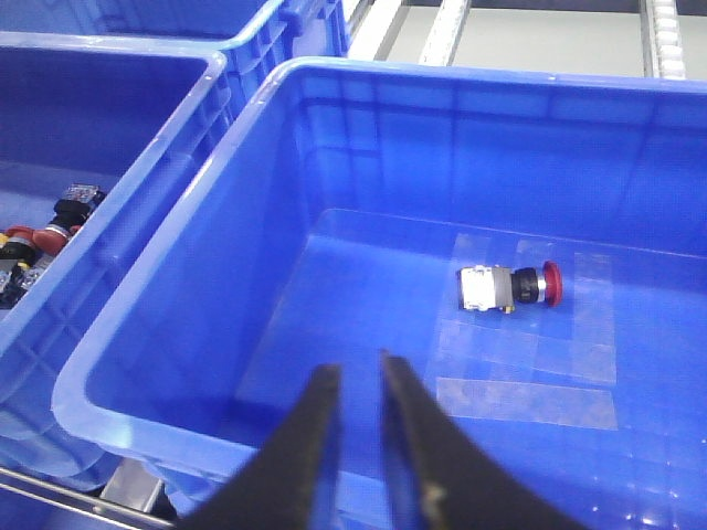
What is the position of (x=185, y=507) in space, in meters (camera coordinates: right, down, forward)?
(-0.101, 0.156, 0.336)

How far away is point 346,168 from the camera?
50.5 centimetres

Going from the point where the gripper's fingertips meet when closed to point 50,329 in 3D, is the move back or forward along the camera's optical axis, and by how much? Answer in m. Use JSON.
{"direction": "forward", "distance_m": 0.192}

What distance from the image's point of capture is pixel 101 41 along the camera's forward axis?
1.615ft

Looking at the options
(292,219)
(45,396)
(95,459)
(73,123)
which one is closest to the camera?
(45,396)

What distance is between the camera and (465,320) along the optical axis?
0.46 metres

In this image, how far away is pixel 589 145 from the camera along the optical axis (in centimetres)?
41.4

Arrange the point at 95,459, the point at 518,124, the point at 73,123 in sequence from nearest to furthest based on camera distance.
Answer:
1. the point at 95,459
2. the point at 518,124
3. the point at 73,123

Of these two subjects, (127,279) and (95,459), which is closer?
(127,279)

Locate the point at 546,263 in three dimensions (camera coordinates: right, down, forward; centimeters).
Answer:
(16.0, 0.9, 44.5)

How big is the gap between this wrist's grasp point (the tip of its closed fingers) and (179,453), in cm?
14.8

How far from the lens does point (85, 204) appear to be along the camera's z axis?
0.56 metres

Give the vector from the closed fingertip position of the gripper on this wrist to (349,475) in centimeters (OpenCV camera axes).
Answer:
(-0.3, 5.9, 10.5)

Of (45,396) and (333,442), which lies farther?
(45,396)

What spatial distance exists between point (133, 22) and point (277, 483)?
92.8cm

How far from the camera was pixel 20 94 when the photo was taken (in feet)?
1.82

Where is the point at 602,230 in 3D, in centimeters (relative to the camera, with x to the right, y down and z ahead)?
(21.8, -1.9, 47.4)

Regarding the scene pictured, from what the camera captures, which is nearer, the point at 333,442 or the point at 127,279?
the point at 333,442

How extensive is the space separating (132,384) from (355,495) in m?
0.15

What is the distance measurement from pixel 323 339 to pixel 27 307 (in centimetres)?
22.1

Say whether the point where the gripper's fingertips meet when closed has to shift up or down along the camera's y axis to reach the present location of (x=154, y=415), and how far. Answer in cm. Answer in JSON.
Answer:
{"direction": "down", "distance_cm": 6.4}

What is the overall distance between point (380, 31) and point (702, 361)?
573mm

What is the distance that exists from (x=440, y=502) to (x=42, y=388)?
0.31m

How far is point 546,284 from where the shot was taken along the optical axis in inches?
17.09

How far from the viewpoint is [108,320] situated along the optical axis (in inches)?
11.27

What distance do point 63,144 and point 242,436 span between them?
0.40 m

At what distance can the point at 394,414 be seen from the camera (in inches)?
3.57
